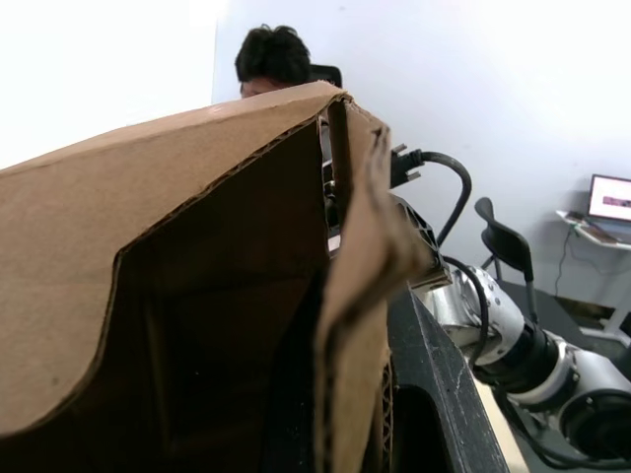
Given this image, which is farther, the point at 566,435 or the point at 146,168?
the point at 566,435

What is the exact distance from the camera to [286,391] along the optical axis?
6.7cm

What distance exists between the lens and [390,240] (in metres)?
0.062

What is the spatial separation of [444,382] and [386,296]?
0.058 ft

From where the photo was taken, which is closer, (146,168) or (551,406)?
(146,168)

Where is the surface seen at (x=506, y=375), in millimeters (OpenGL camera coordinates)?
(159, -118, -322)

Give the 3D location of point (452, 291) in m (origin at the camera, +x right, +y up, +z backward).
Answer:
(0.107, -0.044, -0.305)

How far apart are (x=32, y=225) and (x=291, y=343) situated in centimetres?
4.8

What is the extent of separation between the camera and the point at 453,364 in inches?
2.74

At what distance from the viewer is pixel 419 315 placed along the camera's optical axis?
7.5 centimetres

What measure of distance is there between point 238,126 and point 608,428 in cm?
39.2

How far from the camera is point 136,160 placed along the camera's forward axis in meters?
0.062

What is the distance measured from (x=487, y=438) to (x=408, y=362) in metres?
0.016

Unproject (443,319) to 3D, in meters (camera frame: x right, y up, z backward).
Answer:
(0.098, -0.066, -0.299)

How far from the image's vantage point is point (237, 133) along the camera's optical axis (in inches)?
2.44

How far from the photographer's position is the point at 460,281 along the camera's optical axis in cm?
30.7

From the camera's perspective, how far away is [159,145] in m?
0.063

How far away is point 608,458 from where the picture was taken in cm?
31.3

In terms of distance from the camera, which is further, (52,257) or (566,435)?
(566,435)

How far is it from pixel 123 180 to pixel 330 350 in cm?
4.3

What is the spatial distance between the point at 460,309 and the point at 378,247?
0.263 m
